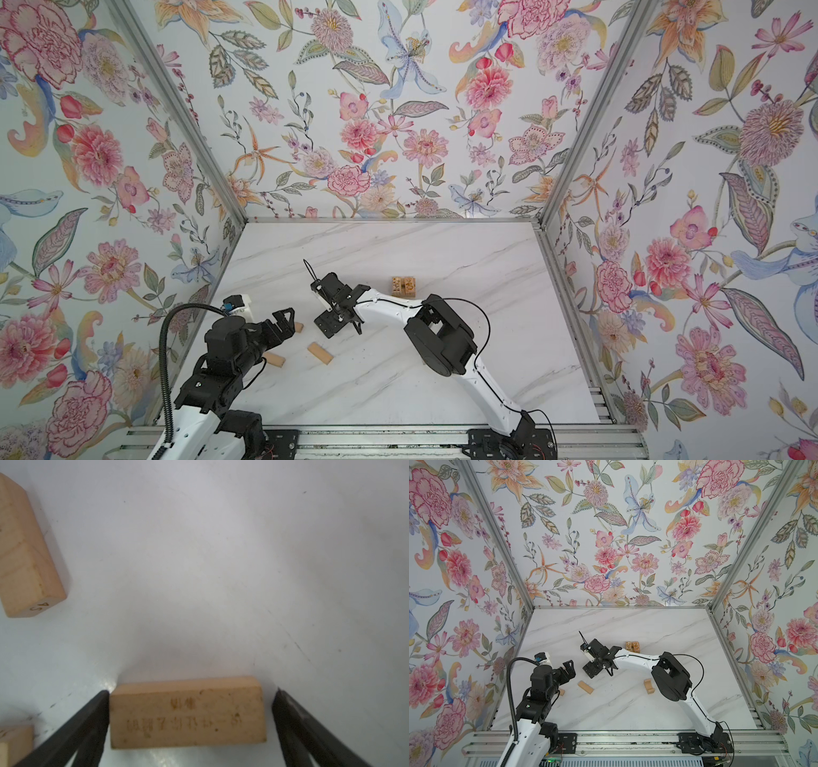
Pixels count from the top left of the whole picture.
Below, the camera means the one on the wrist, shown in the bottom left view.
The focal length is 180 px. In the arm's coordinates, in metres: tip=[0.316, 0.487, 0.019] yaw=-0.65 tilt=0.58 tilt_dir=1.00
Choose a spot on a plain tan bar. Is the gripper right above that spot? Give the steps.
Plain tan bar: at (13, 543)
Spot straight below the gripper: (189, 701)
Offset right in the picture ≈ -0.094 m
Offset up in the picture ≈ 0.079 m
Picture right, in the arm's axes = (cos(yaw), sin(yaw)) = (cos(-0.65), sin(-0.65)) = (0.796, -0.605)
Picture up, in the arm's axes = (-sin(yaw), cos(yaw)) = (0.605, 0.796)
Move = offset right × picture right + offset up × picture up = -0.094 × (0.796, -0.605) + 0.079 × (0.605, 0.796) = (-0.027, 0.120) m
Goal = tip + move = (0.316, 0.487) + (-0.027, 0.120) = (0.289, 0.607) m
Distance to move = √((-0.027)² + 0.120²) = 0.123 m
Lined up (within 0.02 m)? 0.123 ≥ 0.02, so no
